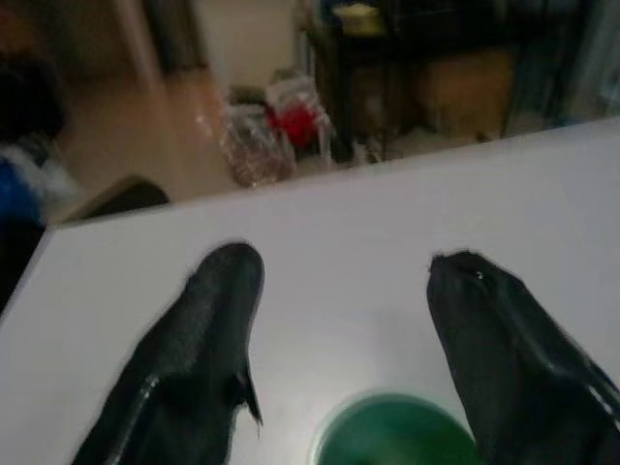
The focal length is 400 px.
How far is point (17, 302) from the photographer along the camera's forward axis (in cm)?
39.0

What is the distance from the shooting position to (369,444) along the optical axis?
0.210 metres

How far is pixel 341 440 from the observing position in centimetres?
20.5

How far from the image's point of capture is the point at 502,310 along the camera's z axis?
0.234ft

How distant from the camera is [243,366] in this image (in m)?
0.084

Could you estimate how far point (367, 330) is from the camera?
0.339 metres

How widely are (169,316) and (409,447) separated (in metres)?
0.180

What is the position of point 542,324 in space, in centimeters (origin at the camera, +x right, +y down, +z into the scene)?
(3.9, 1.5, 6.8)

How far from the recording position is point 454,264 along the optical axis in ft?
0.287

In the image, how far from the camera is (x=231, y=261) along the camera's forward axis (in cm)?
8.7

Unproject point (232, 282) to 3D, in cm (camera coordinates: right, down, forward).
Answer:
(-1.7, 1.0, 8.0)

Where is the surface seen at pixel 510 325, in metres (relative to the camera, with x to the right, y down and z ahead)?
(0.034, 0.016, 0.069)

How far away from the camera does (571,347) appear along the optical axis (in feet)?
0.214
